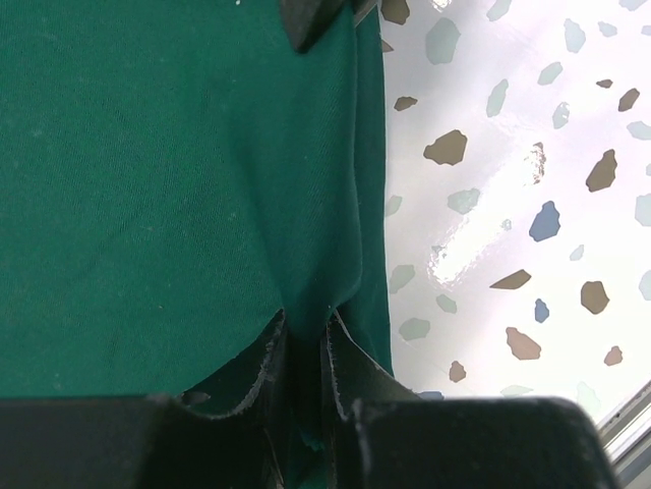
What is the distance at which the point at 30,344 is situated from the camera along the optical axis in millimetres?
150

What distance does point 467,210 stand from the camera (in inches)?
7.28

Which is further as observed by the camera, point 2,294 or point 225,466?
point 2,294

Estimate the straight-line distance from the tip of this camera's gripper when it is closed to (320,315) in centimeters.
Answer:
3.3

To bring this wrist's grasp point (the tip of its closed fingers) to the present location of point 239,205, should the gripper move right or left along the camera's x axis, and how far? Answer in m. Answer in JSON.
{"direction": "left", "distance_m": 0.025}

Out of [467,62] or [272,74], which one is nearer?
[272,74]

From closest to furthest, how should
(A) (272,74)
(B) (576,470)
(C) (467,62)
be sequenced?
(B) (576,470), (A) (272,74), (C) (467,62)

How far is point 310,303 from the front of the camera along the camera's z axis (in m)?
0.114

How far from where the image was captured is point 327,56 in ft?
0.443

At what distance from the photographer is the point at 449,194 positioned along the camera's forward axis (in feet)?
0.607

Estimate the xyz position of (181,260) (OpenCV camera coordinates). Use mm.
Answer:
(-56, 5, 146)

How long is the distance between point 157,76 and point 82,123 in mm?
31

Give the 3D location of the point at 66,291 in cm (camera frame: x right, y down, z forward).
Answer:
(-10.0, 1.7, 14.7)

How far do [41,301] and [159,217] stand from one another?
0.183 ft

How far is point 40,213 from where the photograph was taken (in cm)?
14.3

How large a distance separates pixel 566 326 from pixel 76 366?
0.213 meters

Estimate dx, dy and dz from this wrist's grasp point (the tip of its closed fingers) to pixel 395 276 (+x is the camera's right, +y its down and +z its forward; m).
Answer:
(0.039, -0.010, 0.046)

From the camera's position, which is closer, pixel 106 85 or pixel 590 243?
pixel 106 85

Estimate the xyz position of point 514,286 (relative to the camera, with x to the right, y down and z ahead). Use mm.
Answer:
(87, 19, 188)

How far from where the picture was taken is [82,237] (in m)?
0.145

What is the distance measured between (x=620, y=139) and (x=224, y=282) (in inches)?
7.07

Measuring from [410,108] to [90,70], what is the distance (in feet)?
0.421

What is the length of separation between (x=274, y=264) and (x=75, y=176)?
7.9cm

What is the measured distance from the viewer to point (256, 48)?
137 mm

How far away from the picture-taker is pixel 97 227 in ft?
0.474

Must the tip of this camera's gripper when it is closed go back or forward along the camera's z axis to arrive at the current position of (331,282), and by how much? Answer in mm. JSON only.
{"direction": "back", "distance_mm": 30}

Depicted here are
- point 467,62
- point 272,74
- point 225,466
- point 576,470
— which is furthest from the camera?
point 467,62
